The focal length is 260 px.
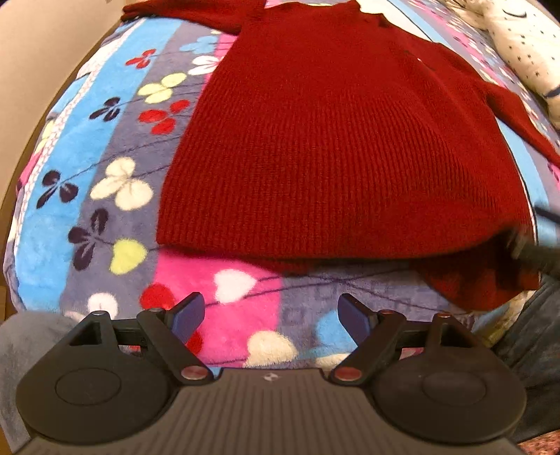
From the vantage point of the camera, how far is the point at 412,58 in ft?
1.096

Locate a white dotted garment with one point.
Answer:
(525, 46)

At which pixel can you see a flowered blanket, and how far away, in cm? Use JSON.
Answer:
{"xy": [105, 147], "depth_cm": 24.6}

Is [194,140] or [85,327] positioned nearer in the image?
[85,327]

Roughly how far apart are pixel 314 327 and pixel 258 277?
0.063m

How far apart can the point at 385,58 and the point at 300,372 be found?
45.8 centimetres

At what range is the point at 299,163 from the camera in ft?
0.725

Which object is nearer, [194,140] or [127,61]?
[194,140]

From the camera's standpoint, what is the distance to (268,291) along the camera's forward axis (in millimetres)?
212

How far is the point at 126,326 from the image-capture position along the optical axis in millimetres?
84

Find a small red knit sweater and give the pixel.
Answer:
(336, 140)

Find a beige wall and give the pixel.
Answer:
(46, 46)

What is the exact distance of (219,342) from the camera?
19.6 cm

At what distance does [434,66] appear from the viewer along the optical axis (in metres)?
0.348

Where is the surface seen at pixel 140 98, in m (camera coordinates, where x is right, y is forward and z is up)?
(-0.174, 0.278, 0.179)

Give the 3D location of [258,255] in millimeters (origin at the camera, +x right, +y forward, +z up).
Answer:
(-12, 214, -17)

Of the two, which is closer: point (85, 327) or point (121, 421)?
point (121, 421)

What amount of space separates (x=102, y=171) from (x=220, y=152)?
13.7cm

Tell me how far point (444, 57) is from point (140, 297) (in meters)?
0.661

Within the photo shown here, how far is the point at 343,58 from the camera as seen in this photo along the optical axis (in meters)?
0.314

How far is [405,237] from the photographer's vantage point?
0.206 m
